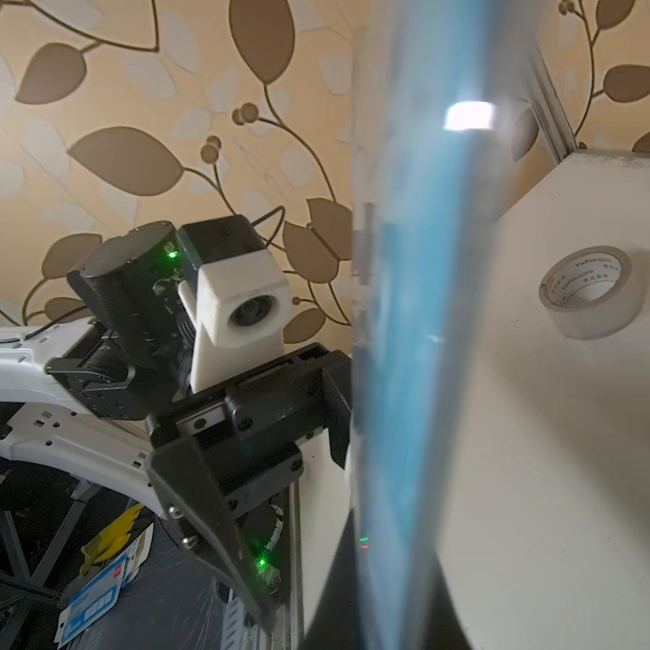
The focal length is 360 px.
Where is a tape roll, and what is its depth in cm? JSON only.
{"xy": [572, 290], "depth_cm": 44.2}
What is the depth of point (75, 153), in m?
0.556
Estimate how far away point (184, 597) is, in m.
0.565
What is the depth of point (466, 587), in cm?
32.3
